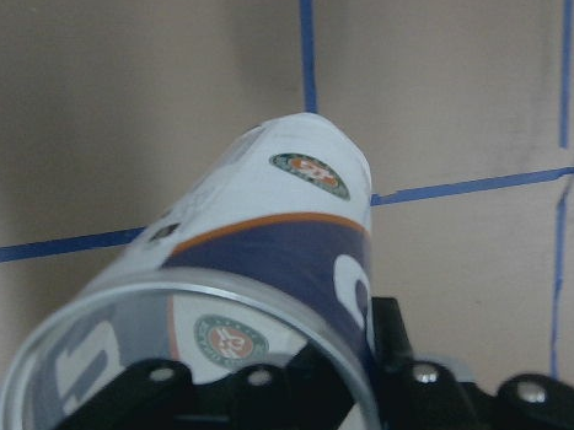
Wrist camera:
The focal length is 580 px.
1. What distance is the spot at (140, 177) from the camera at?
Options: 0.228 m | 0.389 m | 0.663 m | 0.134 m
0.389 m
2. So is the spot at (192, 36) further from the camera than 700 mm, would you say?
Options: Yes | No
No
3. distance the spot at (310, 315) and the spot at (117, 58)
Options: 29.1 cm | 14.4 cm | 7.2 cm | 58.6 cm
29.1 cm
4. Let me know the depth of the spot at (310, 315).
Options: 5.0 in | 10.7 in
5.0 in
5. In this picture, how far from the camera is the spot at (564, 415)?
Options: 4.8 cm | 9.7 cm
9.7 cm
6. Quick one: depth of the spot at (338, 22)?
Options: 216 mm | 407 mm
407 mm
